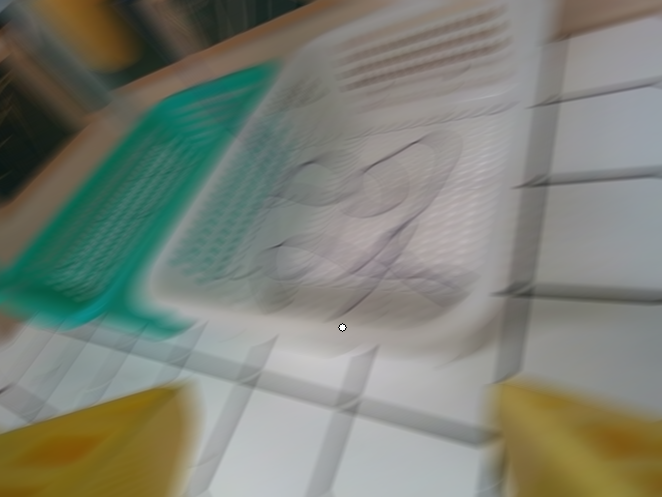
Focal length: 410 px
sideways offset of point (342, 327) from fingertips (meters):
right by 0.003
